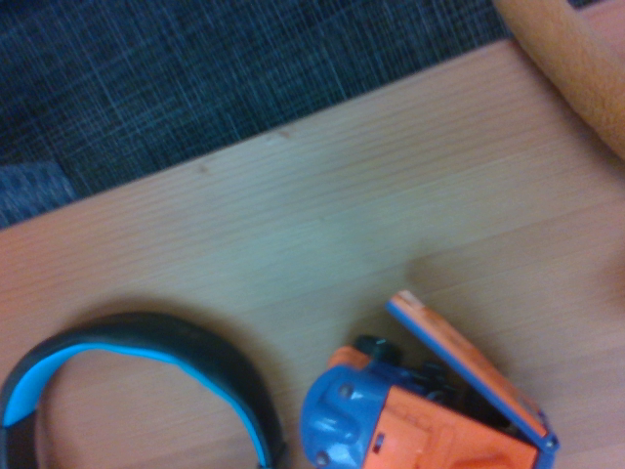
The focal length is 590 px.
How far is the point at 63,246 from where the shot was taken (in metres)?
0.235

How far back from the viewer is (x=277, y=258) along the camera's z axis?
225mm

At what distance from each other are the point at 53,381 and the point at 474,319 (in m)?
0.175

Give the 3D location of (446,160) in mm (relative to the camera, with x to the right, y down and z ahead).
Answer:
(46, -24, 207)

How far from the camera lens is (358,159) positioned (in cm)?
21.1

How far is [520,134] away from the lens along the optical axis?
201 mm

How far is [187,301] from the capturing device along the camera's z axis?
235 mm

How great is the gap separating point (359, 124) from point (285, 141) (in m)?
0.027

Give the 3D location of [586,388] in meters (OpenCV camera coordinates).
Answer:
(0.101, 0.059, 0.221)

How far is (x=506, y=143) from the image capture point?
0.203 metres

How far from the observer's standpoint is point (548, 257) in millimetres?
210

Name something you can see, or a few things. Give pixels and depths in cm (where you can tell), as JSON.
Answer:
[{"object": "tan plush limb", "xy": [576, 68]}, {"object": "orange-and-blue toy car", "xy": [421, 420]}, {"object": "wooden table", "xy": [294, 244], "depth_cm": 22.3}]

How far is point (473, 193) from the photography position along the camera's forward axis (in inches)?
8.21

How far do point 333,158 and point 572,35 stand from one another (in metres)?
0.085

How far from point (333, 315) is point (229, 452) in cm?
7.6
